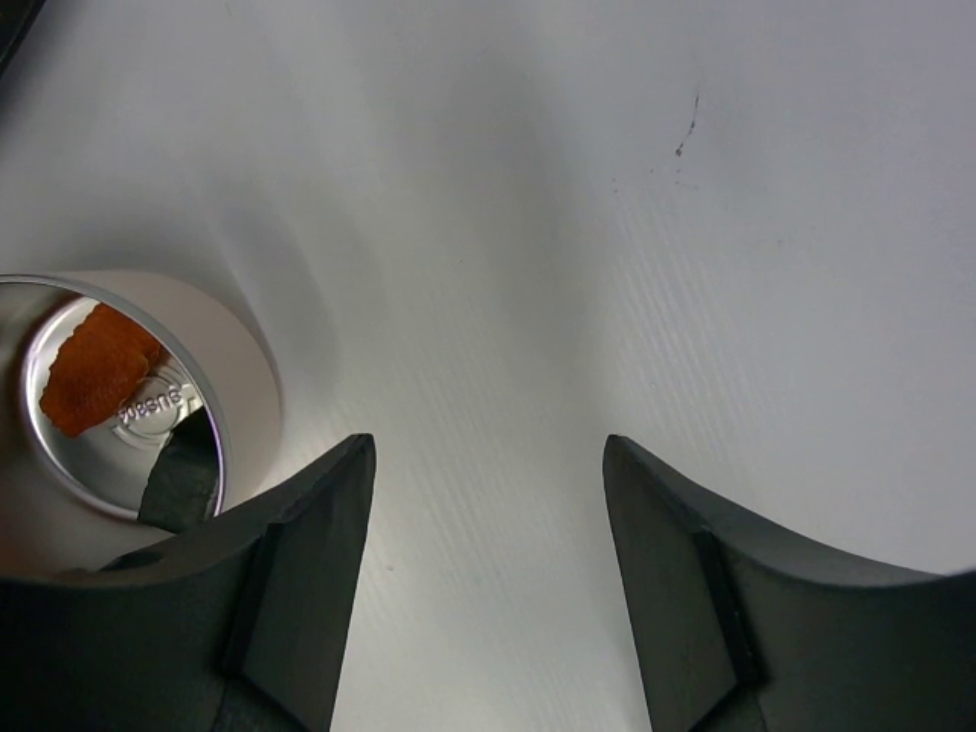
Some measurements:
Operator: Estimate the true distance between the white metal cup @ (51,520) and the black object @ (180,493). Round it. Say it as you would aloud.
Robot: Seven centimetres
